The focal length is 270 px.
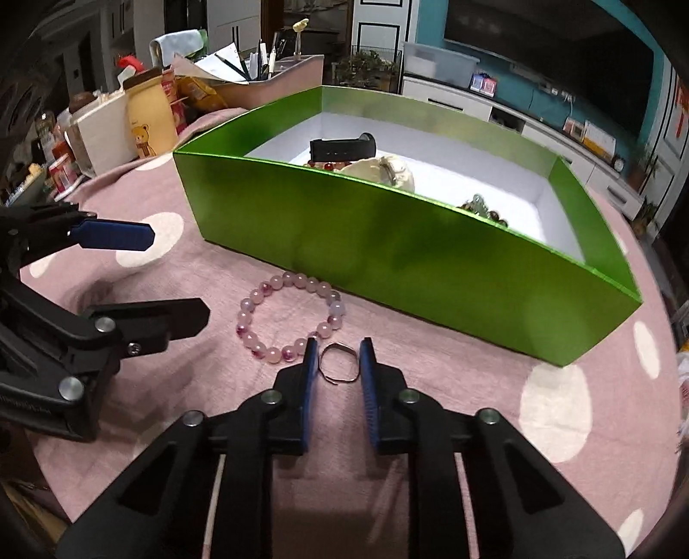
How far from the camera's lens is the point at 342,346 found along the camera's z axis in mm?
131

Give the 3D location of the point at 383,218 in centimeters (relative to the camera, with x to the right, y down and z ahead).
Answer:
(1.7, -2.5, 10.5)

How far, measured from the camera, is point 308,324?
5.56 inches

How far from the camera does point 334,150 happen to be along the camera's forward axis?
203 millimetres

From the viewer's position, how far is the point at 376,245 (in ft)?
0.386

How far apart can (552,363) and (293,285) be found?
0.578 feet

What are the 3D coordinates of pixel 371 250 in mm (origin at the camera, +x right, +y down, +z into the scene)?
(14, -13, 121)

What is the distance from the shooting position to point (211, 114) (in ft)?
1.129

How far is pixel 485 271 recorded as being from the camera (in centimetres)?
10.2

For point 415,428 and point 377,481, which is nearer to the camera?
point 415,428

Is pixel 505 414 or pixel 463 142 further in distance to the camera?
pixel 463 142

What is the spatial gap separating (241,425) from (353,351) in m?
0.074

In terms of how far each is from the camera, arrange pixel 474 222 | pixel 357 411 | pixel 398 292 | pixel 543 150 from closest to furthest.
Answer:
pixel 474 222
pixel 357 411
pixel 398 292
pixel 543 150

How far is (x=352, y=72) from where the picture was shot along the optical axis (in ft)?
4.817

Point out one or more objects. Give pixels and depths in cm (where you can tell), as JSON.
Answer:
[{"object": "green box", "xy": [387, 240], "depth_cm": 11.3}, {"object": "pink cloth", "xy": [467, 380], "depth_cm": 12.2}, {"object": "thin metal ring", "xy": [338, 363]}]

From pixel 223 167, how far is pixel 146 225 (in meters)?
0.073

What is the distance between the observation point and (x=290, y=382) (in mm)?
91

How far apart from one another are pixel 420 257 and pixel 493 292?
0.128 feet
